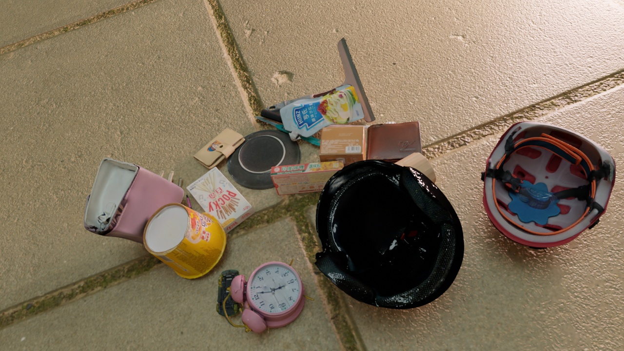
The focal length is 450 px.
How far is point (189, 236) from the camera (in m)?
0.842
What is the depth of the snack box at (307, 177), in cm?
96.8
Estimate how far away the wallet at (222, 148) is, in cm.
108.5
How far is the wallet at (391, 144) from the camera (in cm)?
101.8
